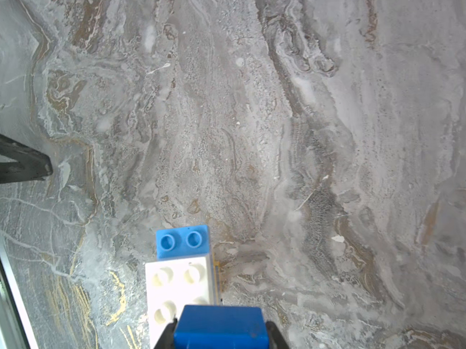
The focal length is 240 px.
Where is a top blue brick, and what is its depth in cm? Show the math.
Position in the image: (182, 242)
Edges: (156, 245), (209, 239)
Size in the image = √((209 - 156)² + (245 - 239)²) = 53 px
Actual size ≈ 3.0 cm
Distance from the camera = focal length · actual size / size in the image = 240 · 3.0 / 53 = 13.6 cm
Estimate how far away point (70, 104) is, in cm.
28.4
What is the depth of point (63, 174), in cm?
27.3
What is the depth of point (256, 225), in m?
0.259
